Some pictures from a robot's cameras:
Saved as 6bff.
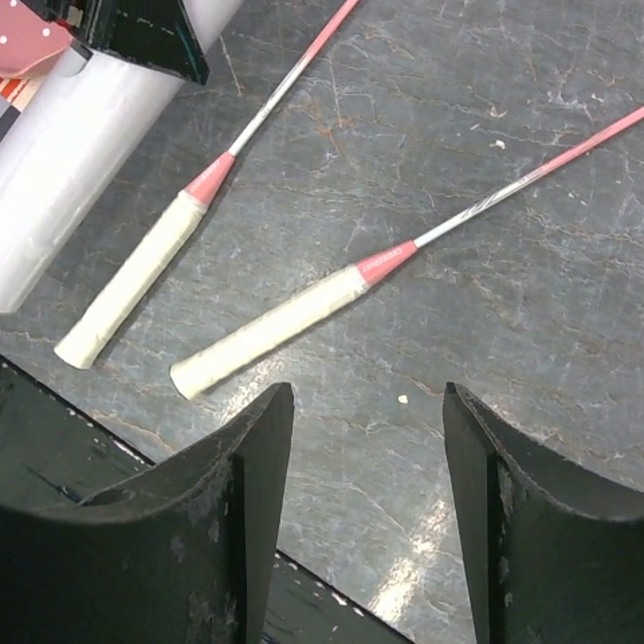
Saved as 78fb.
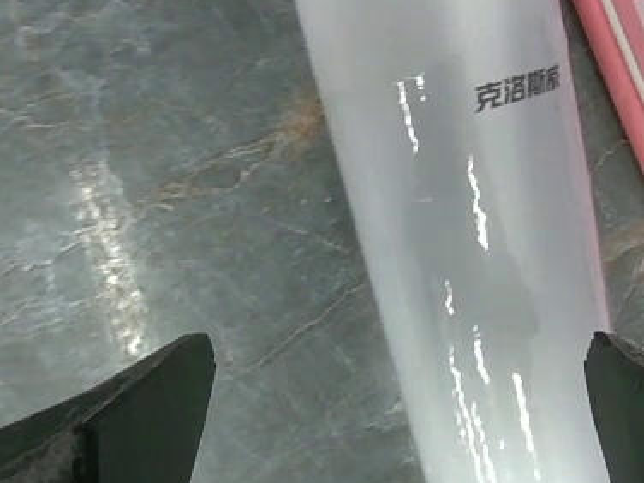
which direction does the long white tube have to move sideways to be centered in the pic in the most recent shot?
Left
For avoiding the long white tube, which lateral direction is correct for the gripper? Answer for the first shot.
Right
